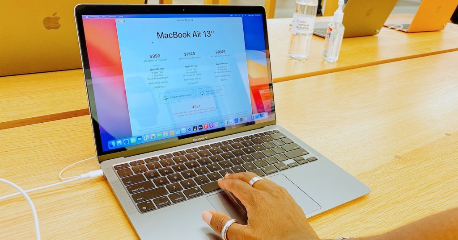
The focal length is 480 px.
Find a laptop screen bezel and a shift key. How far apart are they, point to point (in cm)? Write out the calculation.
Laptop screen bezel: at (161, 11), depth ~ 67.8 cm
Shift key: at (150, 194), depth ~ 59.2 cm
Gap in the image plane ~ 24.7 cm
Depth gap = 67.8 - 59.2 = 8.6 cm
Straight-line distance = sqrt(gap in the image plane**2 + depth gap**2) = sqrt(24.7**2 + 8.6**2) = 26.2 cm
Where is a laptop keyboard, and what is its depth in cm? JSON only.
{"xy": [206, 168], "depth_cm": 64.9}
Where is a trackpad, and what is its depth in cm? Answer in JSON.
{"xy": [239, 209], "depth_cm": 59.0}
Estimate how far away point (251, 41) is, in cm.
75.5
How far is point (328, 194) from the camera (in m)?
0.635
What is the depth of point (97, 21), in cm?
63.0
